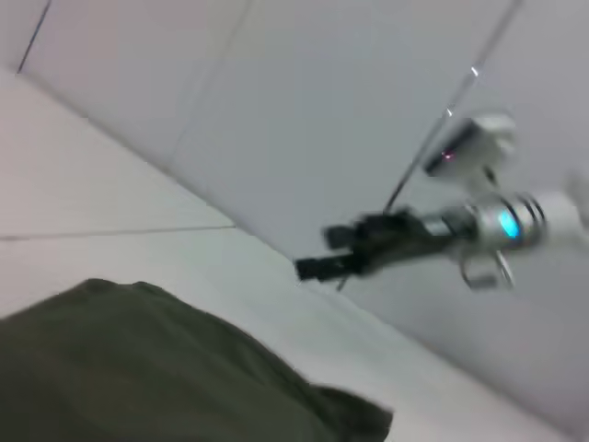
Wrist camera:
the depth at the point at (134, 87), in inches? 38.1 in
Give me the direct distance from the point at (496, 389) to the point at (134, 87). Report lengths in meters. 0.740 m
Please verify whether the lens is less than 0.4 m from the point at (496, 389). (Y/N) N
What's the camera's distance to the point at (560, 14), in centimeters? 71.4 cm
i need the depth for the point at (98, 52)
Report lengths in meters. 0.990 m
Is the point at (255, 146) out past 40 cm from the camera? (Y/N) Y
